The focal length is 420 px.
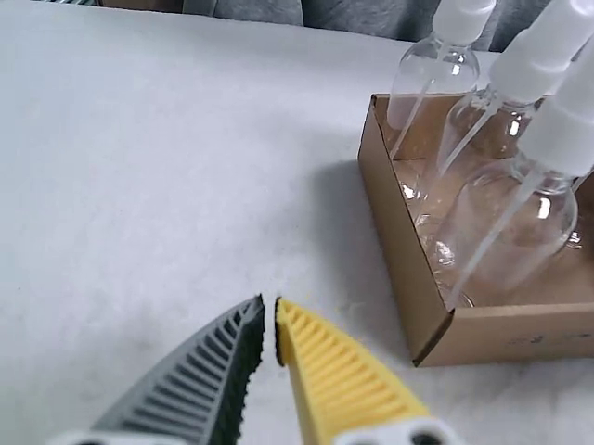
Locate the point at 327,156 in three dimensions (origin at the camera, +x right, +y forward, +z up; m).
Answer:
(0.022, 0.311, 0.051)

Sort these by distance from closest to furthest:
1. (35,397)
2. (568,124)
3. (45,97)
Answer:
(568,124) → (35,397) → (45,97)

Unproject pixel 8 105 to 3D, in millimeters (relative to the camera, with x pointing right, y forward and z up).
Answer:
(-224, 325, 93)

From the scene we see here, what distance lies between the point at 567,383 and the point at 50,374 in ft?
0.84

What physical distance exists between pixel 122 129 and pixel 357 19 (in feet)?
0.90

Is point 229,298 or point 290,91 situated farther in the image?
point 290,91

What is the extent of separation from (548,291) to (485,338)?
82 millimetres

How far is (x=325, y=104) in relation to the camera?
35.5 centimetres

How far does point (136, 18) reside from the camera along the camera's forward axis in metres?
0.43

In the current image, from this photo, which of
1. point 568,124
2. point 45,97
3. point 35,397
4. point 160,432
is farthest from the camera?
point 45,97

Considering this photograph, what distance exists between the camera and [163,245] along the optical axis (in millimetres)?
251

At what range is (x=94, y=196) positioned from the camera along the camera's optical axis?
0.27 metres

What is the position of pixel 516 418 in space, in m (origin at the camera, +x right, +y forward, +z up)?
(0.106, 0.204, -0.094)

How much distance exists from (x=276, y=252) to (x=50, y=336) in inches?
4.93

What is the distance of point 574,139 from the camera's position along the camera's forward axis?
0.418 feet

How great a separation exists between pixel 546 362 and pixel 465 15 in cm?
18.1

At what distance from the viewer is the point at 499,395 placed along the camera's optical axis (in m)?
0.21

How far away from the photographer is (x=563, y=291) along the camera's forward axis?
24.8 centimetres

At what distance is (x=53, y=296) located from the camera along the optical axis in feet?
0.74

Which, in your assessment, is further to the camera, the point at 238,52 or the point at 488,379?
the point at 238,52

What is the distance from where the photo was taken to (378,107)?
0.28m

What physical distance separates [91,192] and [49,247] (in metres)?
0.05
